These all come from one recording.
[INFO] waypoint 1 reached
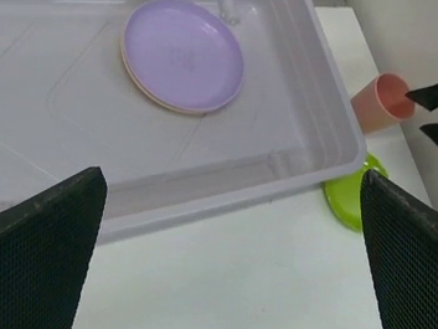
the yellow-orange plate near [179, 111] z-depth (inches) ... 28.5
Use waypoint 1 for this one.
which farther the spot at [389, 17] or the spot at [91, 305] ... spot at [389, 17]
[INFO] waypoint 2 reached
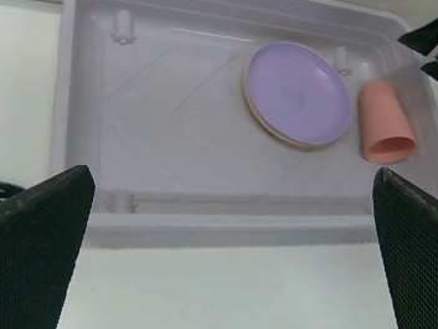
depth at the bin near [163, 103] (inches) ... 29.2
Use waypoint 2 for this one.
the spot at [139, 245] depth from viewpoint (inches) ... 25.8
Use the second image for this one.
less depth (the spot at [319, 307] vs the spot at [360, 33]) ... spot at [319, 307]
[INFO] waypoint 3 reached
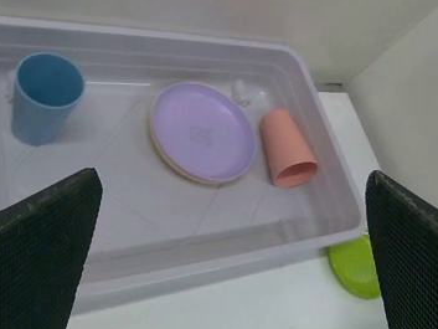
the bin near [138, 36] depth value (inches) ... 30.2
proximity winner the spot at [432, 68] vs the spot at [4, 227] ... spot at [4, 227]
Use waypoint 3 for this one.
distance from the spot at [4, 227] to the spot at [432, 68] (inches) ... 40.1
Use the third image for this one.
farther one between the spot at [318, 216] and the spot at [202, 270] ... spot at [318, 216]
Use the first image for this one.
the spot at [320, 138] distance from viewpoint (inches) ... 31.4
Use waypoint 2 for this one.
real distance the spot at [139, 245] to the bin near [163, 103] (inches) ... 8.5
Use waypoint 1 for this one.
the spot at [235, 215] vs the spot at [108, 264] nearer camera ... spot at [108, 264]
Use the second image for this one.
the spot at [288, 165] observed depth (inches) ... 30.6
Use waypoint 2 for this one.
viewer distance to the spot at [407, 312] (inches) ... 4.6
